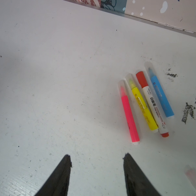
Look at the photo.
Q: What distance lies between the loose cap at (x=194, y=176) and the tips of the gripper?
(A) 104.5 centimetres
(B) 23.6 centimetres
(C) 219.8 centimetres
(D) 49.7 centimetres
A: (B) 23.6 centimetres
